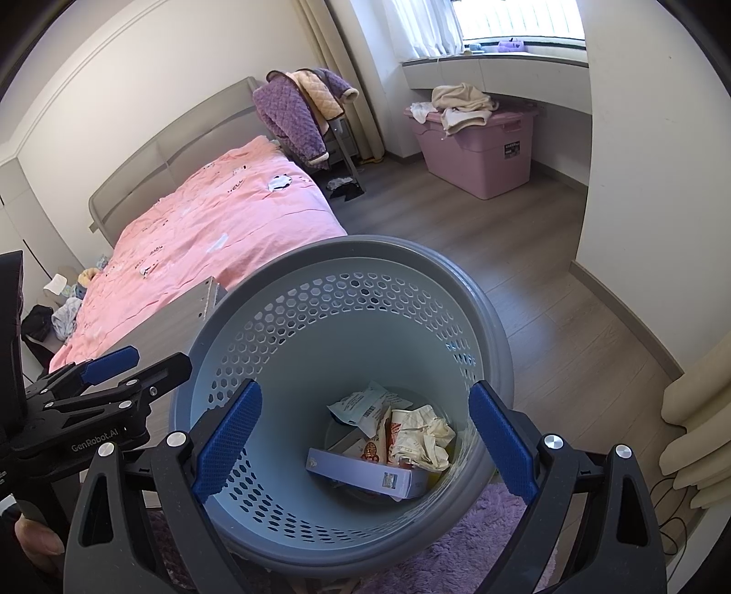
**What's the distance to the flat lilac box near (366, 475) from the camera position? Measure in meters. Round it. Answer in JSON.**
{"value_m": 0.26}

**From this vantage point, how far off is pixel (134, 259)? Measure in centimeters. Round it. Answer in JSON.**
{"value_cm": 104}

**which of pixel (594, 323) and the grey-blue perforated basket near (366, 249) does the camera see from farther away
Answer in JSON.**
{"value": "pixel (594, 323)"}

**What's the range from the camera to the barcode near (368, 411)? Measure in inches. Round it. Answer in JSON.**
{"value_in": 14}

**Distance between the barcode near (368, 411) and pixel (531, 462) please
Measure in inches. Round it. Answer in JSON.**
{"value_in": 12}

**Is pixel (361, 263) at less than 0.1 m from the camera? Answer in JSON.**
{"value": false}

